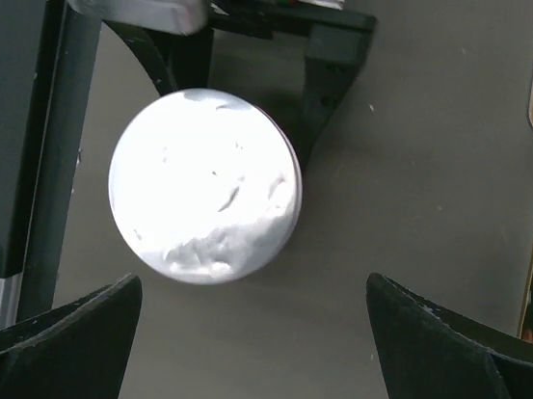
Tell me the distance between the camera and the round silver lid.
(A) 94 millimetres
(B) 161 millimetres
(B)
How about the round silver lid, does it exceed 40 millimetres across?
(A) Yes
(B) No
(A)
